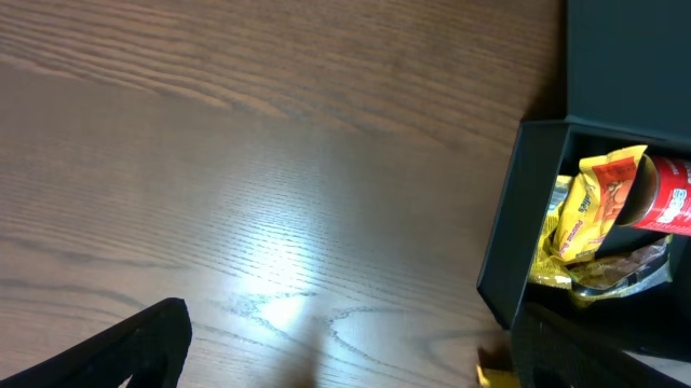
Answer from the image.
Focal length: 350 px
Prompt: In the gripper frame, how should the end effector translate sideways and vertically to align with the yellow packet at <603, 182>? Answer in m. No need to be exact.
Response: right: 0.22 / down: 0.05

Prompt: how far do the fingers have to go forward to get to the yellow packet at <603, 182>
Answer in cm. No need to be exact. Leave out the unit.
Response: 20

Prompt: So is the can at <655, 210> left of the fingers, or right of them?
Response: right

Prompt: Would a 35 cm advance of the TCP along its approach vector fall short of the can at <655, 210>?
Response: No

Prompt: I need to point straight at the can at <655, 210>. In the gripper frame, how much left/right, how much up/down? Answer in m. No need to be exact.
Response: right: 0.25 / down: 0.06

